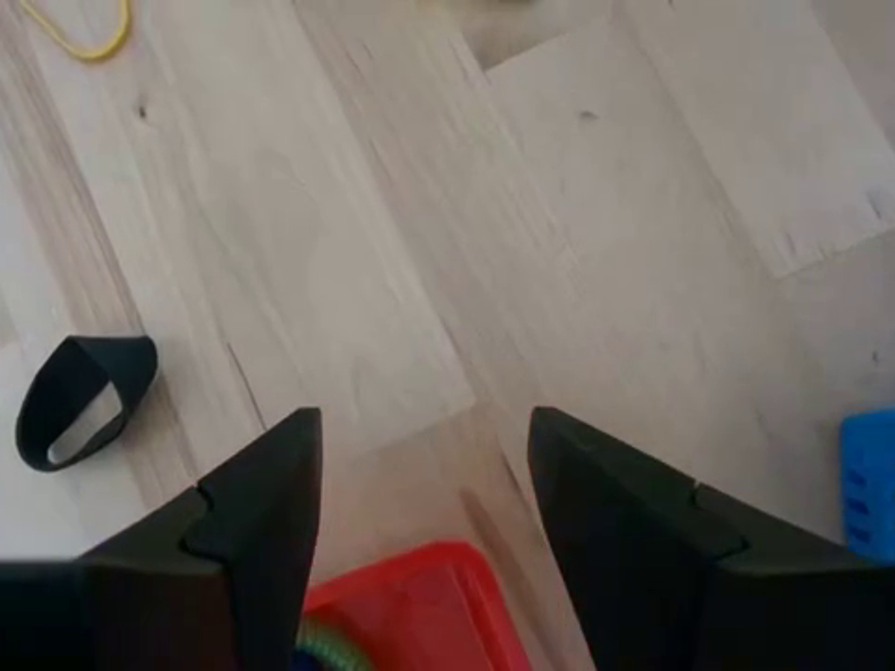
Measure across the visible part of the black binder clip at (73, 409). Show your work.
Actual span: about 5.1 cm
Endpoints: (33, 467), (124, 337)
Apparent span = sqrt((124 - 33)^2 + (467 - 337)^2) = 159 px
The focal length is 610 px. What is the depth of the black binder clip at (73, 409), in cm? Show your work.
Depth = focal length * actual span / apparent span = 610 * 5.1 / 159 = 19.6 cm
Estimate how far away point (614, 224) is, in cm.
18.7
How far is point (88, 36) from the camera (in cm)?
22.1
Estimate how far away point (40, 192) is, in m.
0.220
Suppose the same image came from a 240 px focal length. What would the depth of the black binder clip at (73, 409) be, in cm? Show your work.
Depth = focal length * actual span / apparent span = 240 * 5.1 / 159 = 7.7 cm
